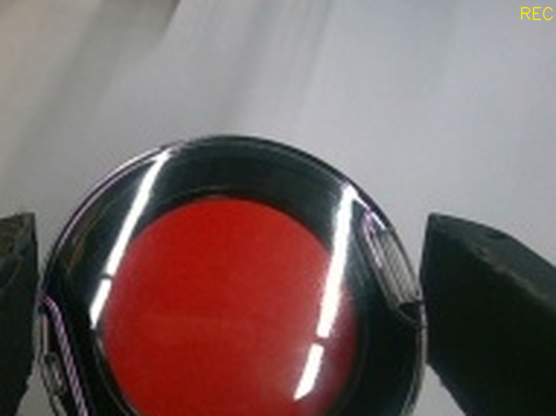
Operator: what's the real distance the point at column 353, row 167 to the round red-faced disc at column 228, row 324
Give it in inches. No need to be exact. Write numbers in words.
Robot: Seven inches
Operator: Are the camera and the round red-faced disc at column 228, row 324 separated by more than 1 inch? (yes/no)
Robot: Yes
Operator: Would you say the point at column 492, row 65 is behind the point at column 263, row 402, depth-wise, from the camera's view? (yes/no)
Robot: Yes
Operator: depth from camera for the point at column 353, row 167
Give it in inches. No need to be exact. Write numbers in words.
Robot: Ten inches
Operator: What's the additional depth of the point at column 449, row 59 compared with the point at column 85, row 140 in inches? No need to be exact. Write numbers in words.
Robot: Two inches
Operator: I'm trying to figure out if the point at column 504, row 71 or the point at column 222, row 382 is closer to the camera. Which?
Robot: The point at column 222, row 382
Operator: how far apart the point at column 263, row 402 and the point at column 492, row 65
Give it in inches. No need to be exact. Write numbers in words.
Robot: Ten inches
